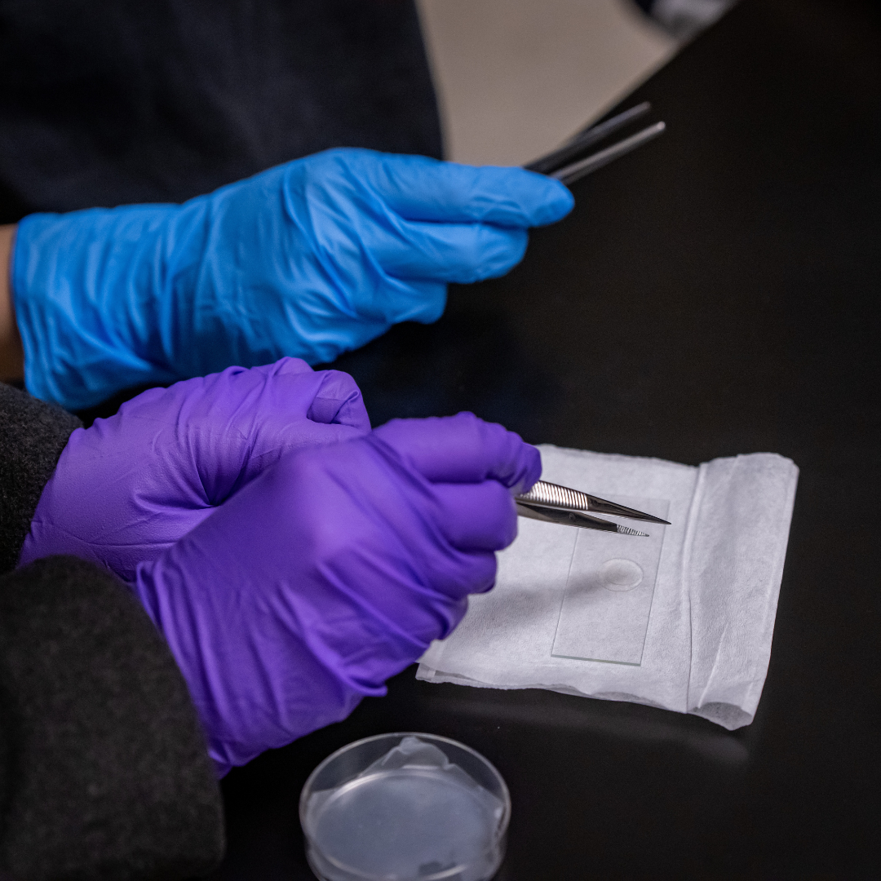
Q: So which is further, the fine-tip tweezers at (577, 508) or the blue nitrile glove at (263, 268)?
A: the blue nitrile glove
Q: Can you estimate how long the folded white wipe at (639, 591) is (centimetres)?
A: 11.0 cm
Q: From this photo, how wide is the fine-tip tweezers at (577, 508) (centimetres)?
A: 0.9 cm
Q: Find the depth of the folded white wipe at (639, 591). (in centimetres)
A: 39.1 cm
